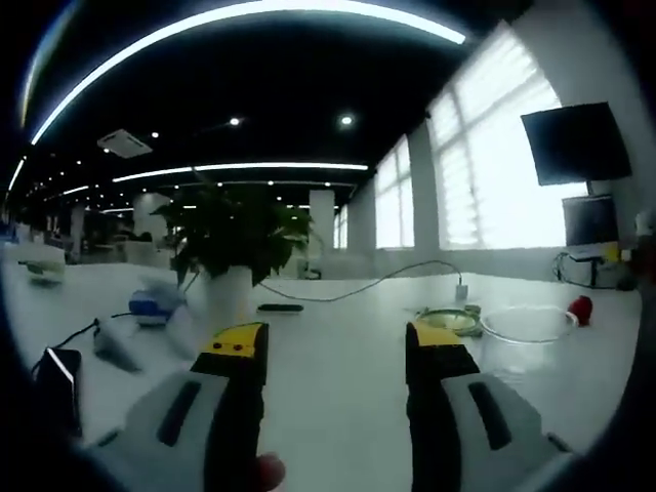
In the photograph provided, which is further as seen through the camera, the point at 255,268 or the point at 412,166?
the point at 412,166

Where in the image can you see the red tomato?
(581,308)

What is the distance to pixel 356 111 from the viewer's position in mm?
2903

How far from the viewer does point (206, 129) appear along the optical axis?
117.60 inches

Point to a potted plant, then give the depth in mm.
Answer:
(236, 246), 376 mm

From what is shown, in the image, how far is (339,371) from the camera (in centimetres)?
24.9

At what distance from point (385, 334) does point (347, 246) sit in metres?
5.965

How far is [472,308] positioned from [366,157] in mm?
4232

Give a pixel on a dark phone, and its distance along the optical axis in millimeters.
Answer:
(280,308), 517 millimeters

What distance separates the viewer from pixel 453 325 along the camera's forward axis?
384 mm

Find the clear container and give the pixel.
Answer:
[528, 327]

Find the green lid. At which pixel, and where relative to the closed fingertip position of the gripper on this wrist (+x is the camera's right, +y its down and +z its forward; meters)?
[451,320], offset (0.269, 0.147, 0.292)

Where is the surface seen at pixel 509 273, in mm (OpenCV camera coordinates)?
(1316, 294, 1218)

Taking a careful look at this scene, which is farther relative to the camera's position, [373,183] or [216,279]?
[373,183]

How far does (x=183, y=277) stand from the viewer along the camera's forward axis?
323 millimetres

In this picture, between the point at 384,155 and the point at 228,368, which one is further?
the point at 384,155

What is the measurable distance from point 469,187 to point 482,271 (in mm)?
796

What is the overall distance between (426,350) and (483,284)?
95.3cm

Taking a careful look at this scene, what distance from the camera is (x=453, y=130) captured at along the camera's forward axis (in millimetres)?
1913

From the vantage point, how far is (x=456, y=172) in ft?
6.368

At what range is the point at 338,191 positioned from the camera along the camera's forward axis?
5971 mm

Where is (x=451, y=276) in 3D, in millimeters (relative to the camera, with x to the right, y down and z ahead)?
(674, 244, 1110)
